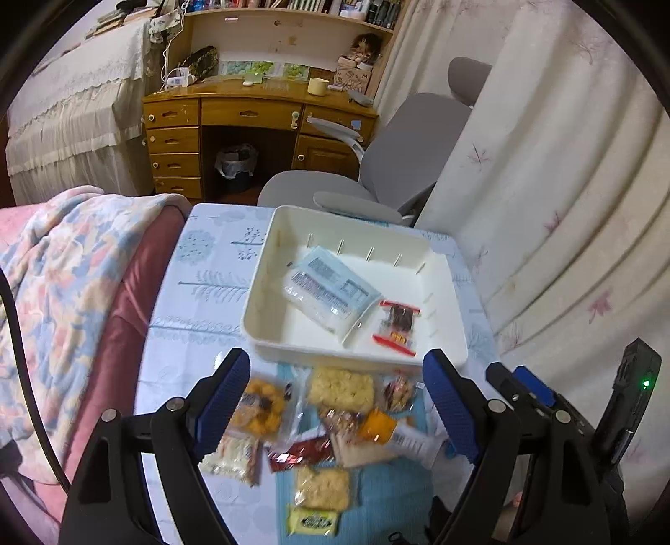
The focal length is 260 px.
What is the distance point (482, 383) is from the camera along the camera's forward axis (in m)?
0.413

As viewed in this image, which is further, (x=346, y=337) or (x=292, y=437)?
(x=346, y=337)

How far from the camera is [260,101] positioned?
0.912 metres

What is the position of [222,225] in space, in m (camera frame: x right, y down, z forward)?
(-0.224, -0.119, 0.482)

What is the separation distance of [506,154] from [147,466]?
0.844 m

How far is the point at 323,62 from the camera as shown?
1122 millimetres

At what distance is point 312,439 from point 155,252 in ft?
2.005

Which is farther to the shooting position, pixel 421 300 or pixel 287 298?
pixel 421 300

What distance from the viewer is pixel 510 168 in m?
0.430

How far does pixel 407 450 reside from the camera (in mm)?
288

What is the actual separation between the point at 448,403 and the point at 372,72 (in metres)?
1.625

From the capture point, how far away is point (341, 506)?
0.234m

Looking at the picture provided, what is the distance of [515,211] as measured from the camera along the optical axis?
1.435ft

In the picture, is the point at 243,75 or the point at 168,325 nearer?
the point at 168,325

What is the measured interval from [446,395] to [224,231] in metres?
0.490

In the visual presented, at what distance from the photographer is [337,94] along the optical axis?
108.6cm

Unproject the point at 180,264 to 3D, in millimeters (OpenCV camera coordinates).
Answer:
(-276, -37, 407)
